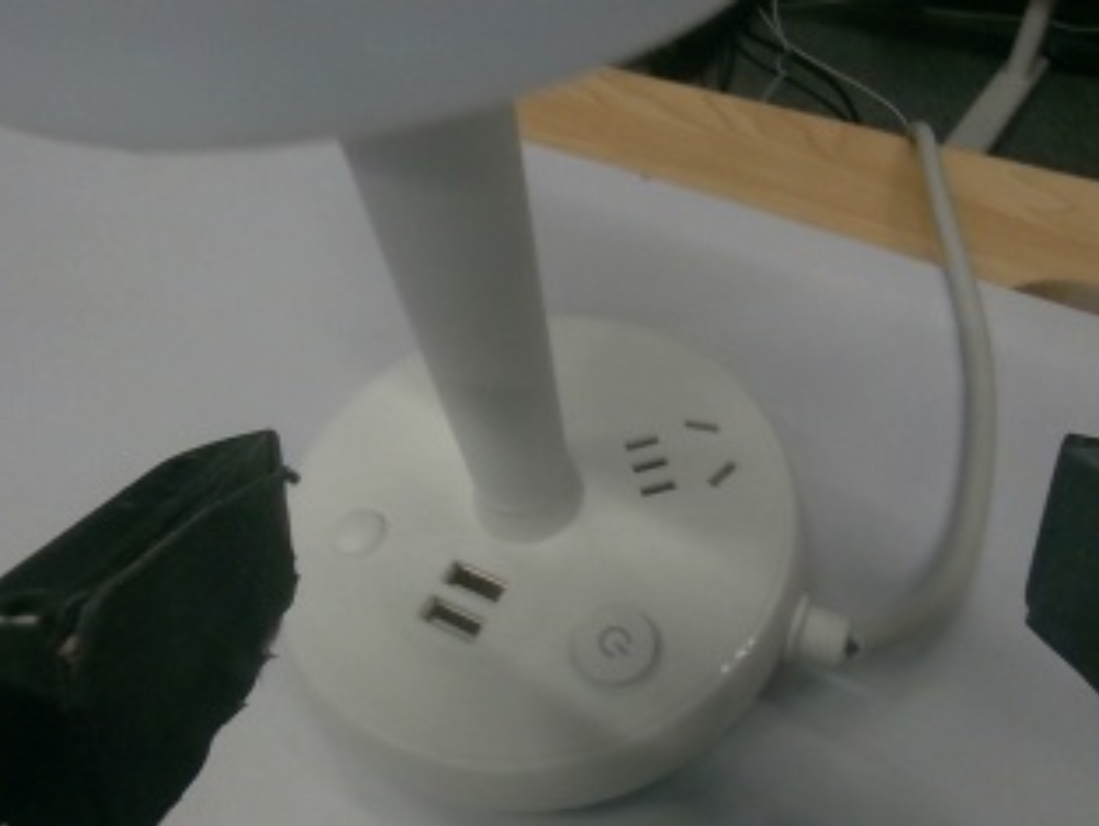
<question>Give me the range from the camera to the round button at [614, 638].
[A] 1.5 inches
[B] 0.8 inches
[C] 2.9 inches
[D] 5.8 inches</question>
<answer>D</answer>
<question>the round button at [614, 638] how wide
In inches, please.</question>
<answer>0.6 inches</answer>
